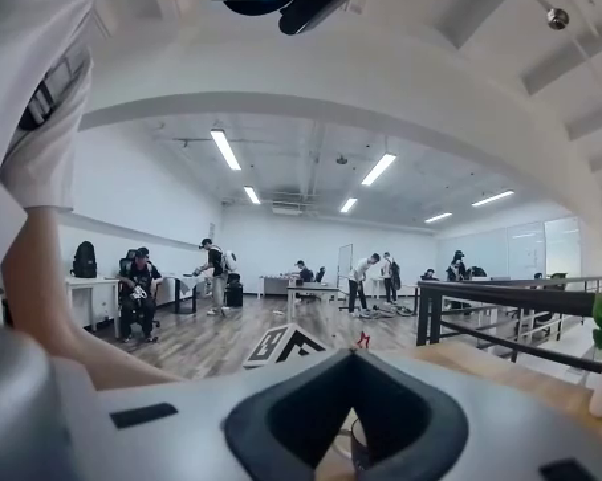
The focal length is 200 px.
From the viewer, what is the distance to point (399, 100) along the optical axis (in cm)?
123.9

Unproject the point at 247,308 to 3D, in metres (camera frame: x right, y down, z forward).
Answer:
(-1.348, 1.619, 4.806)

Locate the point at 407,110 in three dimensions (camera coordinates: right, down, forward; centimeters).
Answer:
(75.0, -101.0, 123.1)

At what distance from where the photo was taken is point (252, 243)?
236.64 inches

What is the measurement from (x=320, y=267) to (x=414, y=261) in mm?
3112

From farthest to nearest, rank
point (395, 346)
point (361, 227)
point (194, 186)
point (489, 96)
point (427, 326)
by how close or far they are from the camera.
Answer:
point (361, 227), point (194, 186), point (395, 346), point (489, 96), point (427, 326)

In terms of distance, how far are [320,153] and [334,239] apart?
2.649 meters

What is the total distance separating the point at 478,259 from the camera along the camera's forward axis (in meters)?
4.392

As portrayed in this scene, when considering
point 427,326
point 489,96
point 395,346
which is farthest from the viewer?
point 395,346

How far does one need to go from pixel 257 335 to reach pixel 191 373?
4.353 feet

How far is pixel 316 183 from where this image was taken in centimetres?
546.5

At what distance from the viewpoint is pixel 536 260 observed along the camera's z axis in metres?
2.726

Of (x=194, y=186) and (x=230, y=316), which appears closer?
(x=230, y=316)

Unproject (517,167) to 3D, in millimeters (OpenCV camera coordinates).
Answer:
(2140, -823, 1242)

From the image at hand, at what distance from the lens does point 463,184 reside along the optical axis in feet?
14.031

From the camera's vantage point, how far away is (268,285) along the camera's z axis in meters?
6.203

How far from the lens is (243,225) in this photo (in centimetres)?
605.8

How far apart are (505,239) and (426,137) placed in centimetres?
498.5

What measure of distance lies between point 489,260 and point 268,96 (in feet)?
20.779

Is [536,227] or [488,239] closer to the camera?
[536,227]

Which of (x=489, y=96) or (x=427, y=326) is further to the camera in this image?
(x=489, y=96)

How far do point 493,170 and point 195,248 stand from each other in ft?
20.457

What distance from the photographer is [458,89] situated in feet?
4.194
